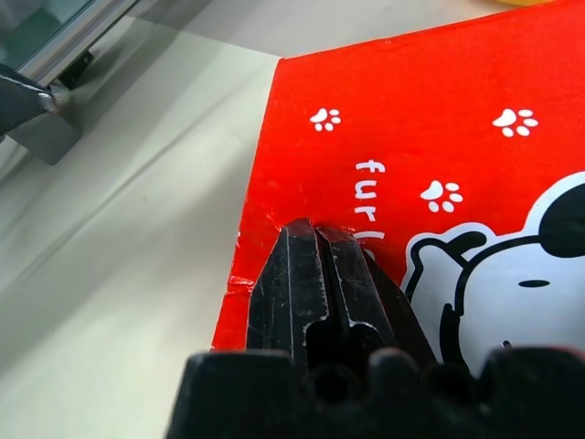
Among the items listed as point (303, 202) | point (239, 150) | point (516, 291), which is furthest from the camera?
point (239, 150)

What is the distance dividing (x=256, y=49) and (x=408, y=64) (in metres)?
0.187

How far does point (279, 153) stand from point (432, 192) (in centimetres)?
5.5

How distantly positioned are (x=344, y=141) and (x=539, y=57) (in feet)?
0.209

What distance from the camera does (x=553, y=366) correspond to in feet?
0.143

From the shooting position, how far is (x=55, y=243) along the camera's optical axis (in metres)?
0.252

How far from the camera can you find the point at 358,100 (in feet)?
0.417

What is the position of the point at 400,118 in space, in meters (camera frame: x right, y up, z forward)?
(0.038, 0.033, 0.118)

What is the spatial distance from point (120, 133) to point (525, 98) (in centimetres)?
28.0

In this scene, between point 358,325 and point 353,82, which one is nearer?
point 358,325

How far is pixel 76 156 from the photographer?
299 mm

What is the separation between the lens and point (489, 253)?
3.57 inches

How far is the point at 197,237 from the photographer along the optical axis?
21.1 centimetres

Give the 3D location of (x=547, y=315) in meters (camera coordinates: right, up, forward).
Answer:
(0.060, -0.022, 0.082)

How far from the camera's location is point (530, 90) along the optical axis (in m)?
0.105

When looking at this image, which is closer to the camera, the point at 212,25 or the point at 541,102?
the point at 541,102

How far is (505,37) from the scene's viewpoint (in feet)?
0.377

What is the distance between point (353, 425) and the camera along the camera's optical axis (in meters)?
0.042

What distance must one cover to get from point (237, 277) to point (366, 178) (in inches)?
2.03

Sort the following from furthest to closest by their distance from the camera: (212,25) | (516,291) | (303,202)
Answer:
(212,25)
(303,202)
(516,291)

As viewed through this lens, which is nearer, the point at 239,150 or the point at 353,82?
the point at 353,82

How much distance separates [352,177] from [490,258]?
0.150 feet

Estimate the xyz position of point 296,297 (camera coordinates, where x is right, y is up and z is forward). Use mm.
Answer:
(2, -14, 65)
